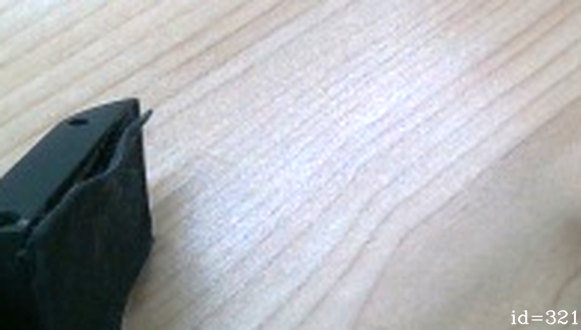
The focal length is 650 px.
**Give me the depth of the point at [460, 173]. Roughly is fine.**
about 0.11 m

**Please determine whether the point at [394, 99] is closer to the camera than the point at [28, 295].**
no

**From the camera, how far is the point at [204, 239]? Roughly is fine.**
about 0.11 m

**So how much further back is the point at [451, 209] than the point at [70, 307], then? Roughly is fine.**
about 0.04 m

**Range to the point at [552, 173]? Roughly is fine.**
about 0.11 m

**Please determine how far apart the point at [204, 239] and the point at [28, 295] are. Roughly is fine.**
about 0.04 m

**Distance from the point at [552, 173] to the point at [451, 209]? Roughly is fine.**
about 0.02 m

